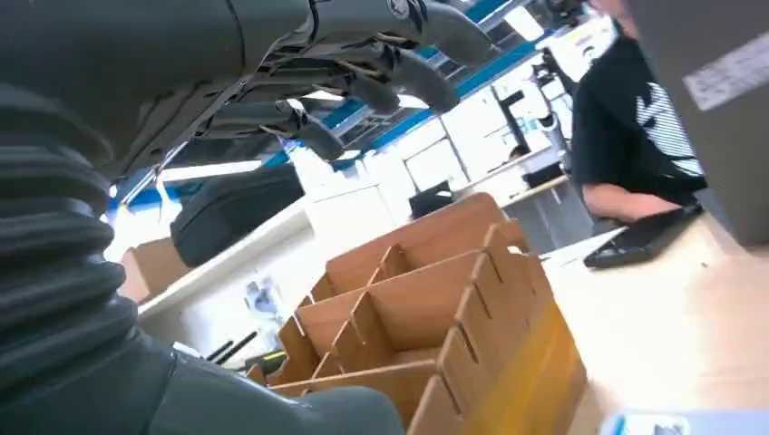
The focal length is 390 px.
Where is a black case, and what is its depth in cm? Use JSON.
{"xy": [238, 199], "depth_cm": 69.2}
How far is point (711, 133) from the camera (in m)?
0.284
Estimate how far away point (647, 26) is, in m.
0.269
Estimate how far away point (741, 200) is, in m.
0.297
